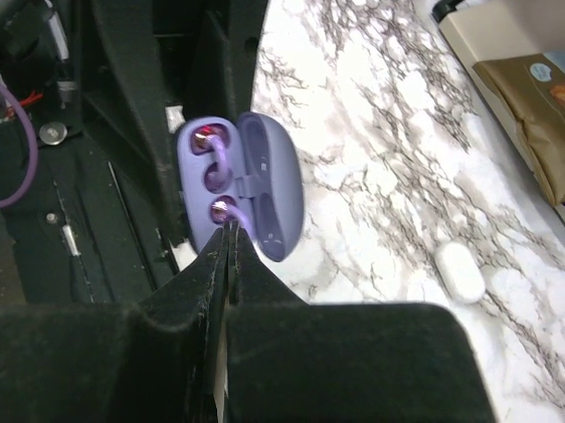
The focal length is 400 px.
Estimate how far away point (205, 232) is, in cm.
16.5
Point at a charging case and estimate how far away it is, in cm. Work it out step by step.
Position in the image: (265, 182)
Edges: (183, 196), (301, 181)
Size in pixels = sqrt((301 - 183)^2 + (196 - 181)^2) = 119 px
True size ≈ 4.8 cm
Distance from the camera = focal length * true size / size in pixels = 400 * 4.8 / 119 = 16.1 cm
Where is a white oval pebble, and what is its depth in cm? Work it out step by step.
Position in the image: (455, 261)
Edges: (447, 242), (472, 302)
Size in pixels = sqrt((472 - 447)^2 + (302 - 242)^2) = 65 px
True size ≈ 6.6 cm
Distance from the camera = focal length * true size / size in pixels = 400 * 6.6 / 65 = 40.6 cm
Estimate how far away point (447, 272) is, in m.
0.42
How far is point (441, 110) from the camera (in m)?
0.50
